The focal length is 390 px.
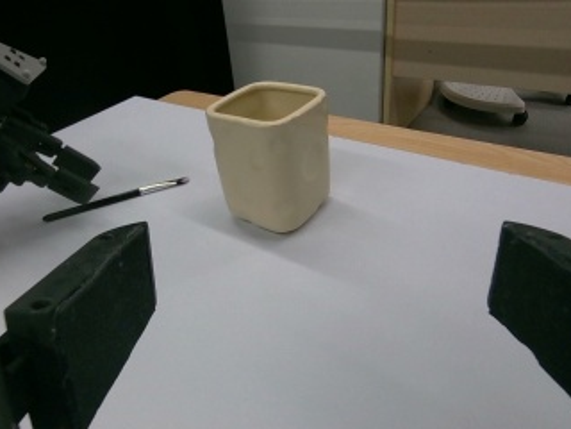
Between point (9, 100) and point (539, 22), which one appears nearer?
point (9, 100)

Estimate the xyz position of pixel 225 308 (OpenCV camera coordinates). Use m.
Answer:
(-0.044, 0.069, 0.284)

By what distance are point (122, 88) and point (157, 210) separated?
129.7 centimetres

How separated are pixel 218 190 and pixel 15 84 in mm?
201

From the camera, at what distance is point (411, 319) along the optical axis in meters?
0.260

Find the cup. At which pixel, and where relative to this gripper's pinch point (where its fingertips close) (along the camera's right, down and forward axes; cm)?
(270, 156), offset (-2.0, -5.0, 17.7)

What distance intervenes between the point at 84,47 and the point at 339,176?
1305mm

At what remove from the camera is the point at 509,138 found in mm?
1634

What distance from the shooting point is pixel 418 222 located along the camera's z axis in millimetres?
338

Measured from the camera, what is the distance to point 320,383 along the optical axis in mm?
231

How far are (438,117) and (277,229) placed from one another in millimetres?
1776

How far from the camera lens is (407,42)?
4.556 ft

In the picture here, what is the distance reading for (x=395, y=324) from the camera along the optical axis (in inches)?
10.17

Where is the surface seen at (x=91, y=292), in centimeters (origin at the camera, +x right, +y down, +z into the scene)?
(-3.4, 1.4, 6.8)

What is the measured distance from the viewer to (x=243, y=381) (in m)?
0.237

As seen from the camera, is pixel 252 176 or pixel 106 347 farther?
pixel 252 176

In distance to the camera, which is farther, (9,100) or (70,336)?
(9,100)

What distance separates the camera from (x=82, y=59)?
4.399 ft
